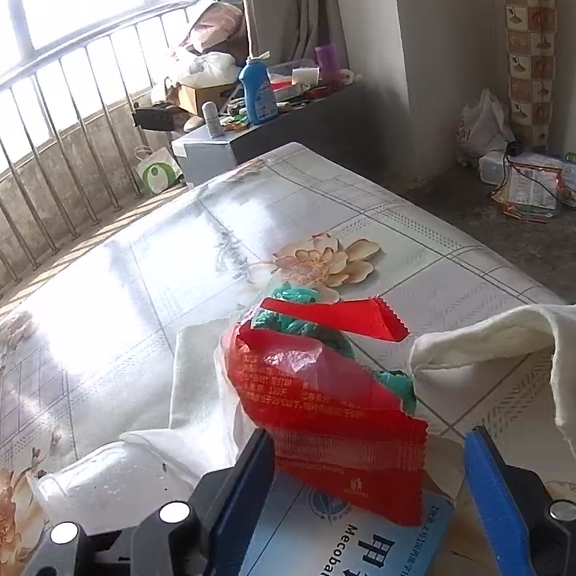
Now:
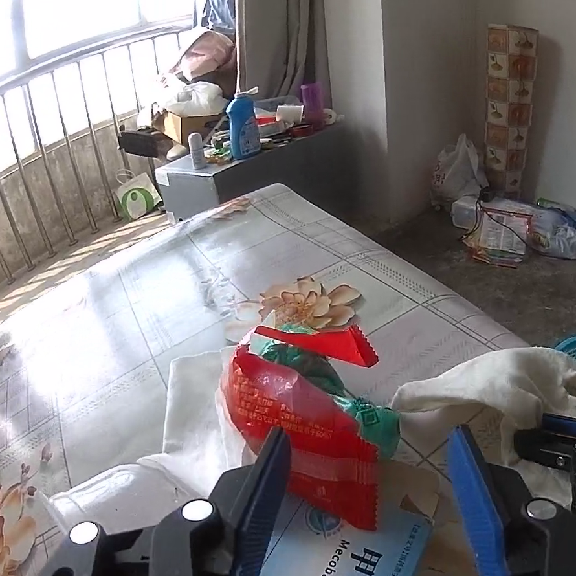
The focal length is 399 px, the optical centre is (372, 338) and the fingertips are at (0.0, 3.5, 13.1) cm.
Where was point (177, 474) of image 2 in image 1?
[172, 452]
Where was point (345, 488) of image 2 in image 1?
[352, 466]
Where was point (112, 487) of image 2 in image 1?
[103, 470]
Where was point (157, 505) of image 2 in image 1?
[145, 489]
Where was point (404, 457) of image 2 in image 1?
[425, 425]
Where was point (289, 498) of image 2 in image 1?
[286, 483]
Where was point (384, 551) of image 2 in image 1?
[397, 538]
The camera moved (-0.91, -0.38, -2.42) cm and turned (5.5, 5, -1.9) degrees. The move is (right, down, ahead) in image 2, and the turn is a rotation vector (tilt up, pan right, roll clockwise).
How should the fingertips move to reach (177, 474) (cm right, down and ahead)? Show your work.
In image 1: (172, 452)
Lens distortion: significant, but it mostly cancels in the depth
Corrected for the turn = (172, 452) rotated by (-5.5, -5, 1.9) degrees = (114, 494)
Shift in x = 114 − 177 = -63 px
Pixels from centre = 114 − 372 = -258 px
Depth = (focal length × move right − pixels from centre × move ahead) ÷ shift = (399 × (-0.91) − (-258) × (-2.42)) ÷ (-63) = (-363.09 − 624.36) ÷ (-63) = -987.45 ÷ (-63) = 15.7 cm
Right of the camera ≈ -8.8 cm
Down from the camera ≈ 6.1 cm
From the fingertips = (right, down, depth) − fingertips = (-8.8, 6.1, 15.7) − (0.0, 3.5, 13.1) = (-8.8, 2.6, 2.6) cm
Between the fingers? no
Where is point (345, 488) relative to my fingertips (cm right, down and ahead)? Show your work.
In image 1: (352, 466)
Lens distortion: small
Corrected for the turn = (352, 466) rotated by (-5.5, -5, 1.9) degrees = (310, 510)
Shift in x = 310 − 345 = -35 px
Pixels from centre = 310 − 372 = -62 px
Depth = (focal length × move right − pixels from centre × move ahead) ÷ shift = (399 × (-0.91) − (-62) × (-2.42)) ÷ (-35) = (-363.09 − 150.04) ÷ (-35) = -513.13 ÷ (-35) = 14.7 cm
Right of the camera ≈ -1.0 cm
Down from the camera ≈ 5.8 cm
From the fingertips = (right, down, depth) − fingertips = (-1.0, 5.8, 14.7) − (0.0, 3.5, 13.1) = (-1.0, 2.3, 1.6) cm
Between the fingers? no
